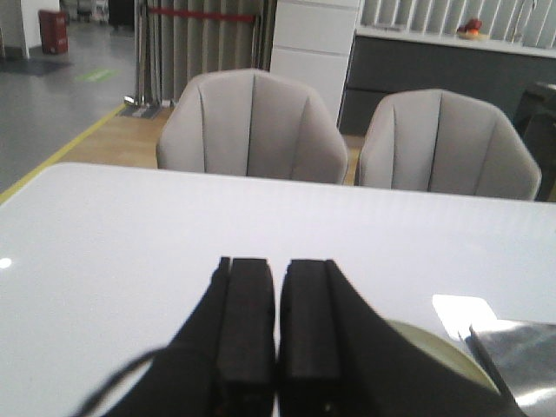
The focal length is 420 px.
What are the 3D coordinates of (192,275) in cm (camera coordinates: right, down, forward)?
(-12.2, 12.2, 60.1)

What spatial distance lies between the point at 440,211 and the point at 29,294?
28.96 inches

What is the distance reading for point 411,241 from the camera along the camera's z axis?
2.477 feet

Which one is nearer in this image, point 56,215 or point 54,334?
point 54,334

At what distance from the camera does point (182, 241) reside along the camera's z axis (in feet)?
2.23

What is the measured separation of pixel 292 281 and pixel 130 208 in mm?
707

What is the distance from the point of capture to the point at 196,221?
74.0 centimetres

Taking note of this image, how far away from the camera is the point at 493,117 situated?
1203mm

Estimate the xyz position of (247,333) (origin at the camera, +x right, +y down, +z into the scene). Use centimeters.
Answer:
(-0.6, 2.8, 8.3)

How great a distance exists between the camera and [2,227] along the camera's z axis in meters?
0.66

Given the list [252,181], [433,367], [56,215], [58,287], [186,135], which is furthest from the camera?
[186,135]

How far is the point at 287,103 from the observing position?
1169 mm

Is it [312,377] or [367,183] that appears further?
[367,183]

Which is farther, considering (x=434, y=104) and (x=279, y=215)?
(x=434, y=104)

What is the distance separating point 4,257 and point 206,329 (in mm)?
637

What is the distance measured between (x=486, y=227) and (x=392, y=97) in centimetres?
53.3

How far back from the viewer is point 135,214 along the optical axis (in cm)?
73.9

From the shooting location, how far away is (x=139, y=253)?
0.64m

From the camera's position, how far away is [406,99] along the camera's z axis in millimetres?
1234

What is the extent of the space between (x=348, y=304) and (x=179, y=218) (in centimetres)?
68.4

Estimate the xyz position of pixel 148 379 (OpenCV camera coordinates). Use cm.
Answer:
(-2.1, 3.0, 6.8)

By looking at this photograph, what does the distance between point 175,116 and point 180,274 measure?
23.37 inches

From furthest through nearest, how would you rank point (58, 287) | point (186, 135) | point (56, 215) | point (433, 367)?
point (186, 135)
point (56, 215)
point (58, 287)
point (433, 367)
